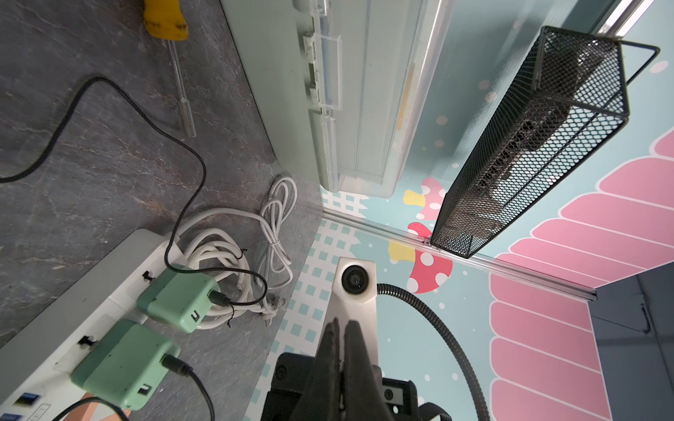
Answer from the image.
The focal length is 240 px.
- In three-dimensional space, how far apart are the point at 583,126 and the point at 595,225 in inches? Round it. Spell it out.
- Twenty-one inches
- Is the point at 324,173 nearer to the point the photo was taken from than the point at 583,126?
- Nope
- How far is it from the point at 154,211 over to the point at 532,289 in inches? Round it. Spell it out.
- Forty-one inches
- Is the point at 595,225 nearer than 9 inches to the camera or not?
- Nope
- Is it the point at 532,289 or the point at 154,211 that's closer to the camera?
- The point at 154,211
